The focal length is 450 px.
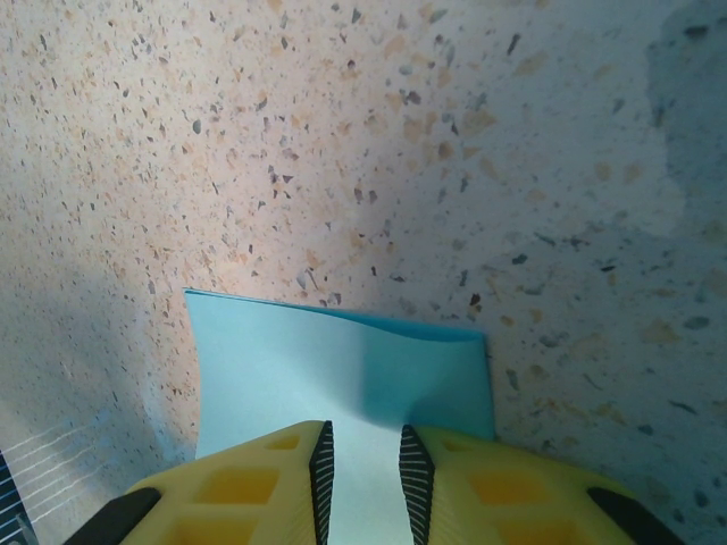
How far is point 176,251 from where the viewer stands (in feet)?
0.419

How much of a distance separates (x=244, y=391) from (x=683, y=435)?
103 mm

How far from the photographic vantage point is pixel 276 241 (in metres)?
0.100

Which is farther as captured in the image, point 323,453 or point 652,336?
point 323,453

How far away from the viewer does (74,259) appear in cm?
18.0

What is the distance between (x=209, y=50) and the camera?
9.4 cm

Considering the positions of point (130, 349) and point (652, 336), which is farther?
point (130, 349)

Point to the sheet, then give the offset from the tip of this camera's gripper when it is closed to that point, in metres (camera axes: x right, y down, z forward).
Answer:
(341, 376), offset (-0.007, -0.012, 0.007)

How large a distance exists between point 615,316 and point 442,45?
1.79 inches

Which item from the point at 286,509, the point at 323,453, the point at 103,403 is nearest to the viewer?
the point at 286,509

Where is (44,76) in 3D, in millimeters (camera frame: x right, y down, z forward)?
(-106, -67, 146)

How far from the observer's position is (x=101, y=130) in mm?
134

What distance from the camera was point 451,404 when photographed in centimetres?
8.3

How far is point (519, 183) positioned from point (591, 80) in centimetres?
1.5

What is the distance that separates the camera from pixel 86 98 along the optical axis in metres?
0.133

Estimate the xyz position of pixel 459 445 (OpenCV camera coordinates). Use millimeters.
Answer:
(16, 29, 76)

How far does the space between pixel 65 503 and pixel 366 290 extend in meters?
0.397

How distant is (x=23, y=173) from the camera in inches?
7.34
